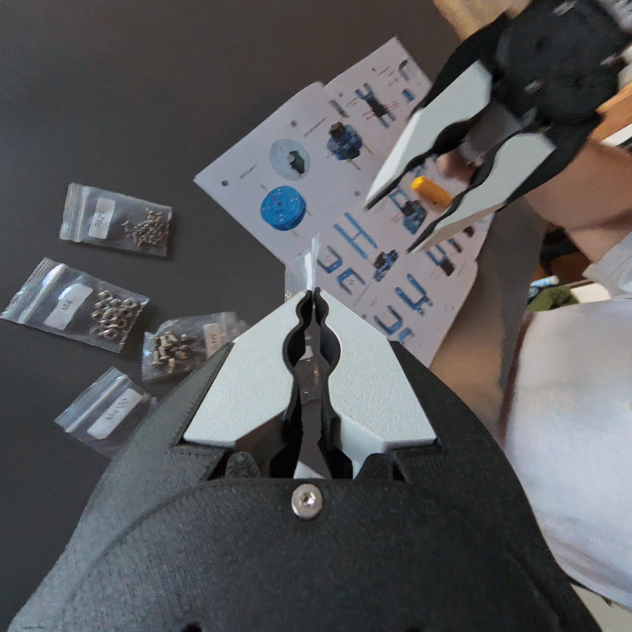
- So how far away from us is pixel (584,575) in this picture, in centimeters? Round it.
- About 27 centimeters
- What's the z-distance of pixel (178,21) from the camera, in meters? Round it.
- About 0.24 meters
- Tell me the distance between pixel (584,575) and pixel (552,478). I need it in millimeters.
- About 93 millimeters
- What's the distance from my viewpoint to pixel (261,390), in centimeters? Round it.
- About 8 centimeters
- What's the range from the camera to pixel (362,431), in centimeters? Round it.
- About 7 centimeters
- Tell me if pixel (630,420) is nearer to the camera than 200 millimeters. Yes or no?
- No
